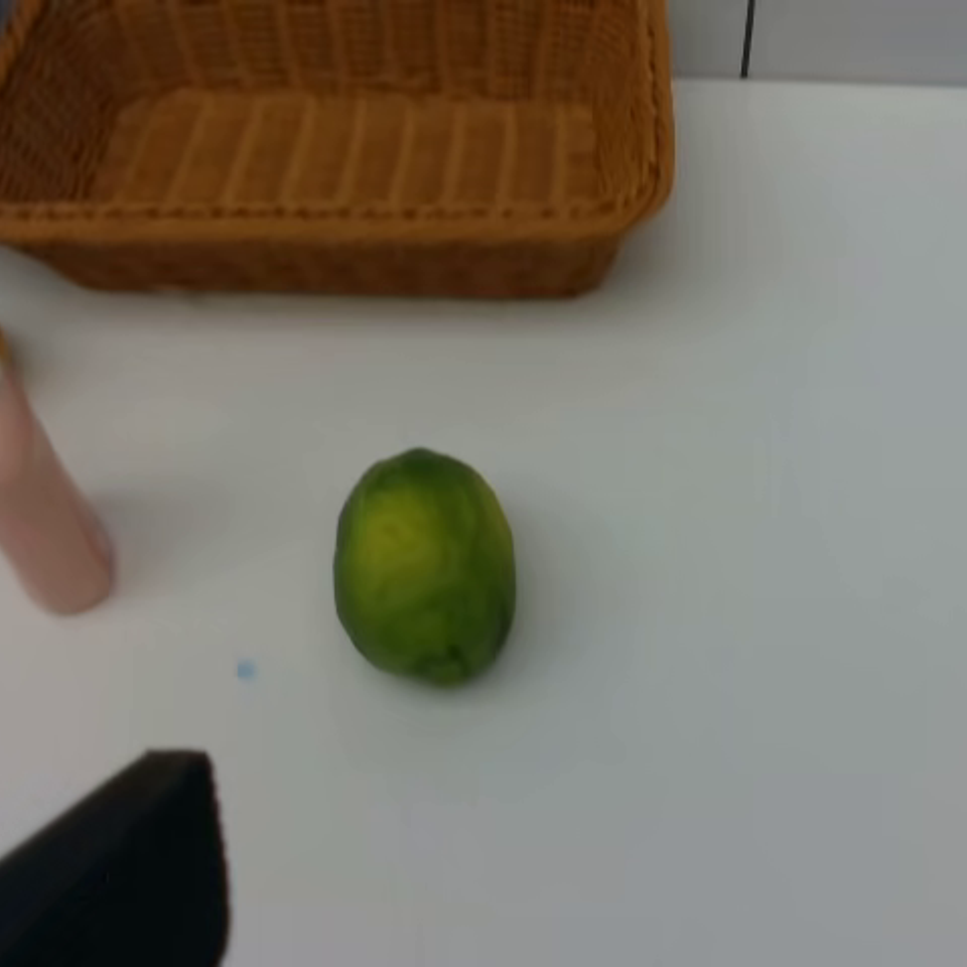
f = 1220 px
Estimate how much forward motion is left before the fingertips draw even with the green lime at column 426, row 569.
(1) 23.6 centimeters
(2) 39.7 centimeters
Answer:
(1) 23.6 centimeters
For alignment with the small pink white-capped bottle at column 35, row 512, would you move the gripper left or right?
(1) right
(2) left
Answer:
(2) left
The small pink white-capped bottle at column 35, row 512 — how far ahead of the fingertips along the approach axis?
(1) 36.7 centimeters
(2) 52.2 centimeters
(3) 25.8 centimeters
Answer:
(3) 25.8 centimeters
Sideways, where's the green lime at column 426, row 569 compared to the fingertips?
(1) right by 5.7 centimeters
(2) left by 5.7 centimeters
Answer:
(2) left by 5.7 centimeters
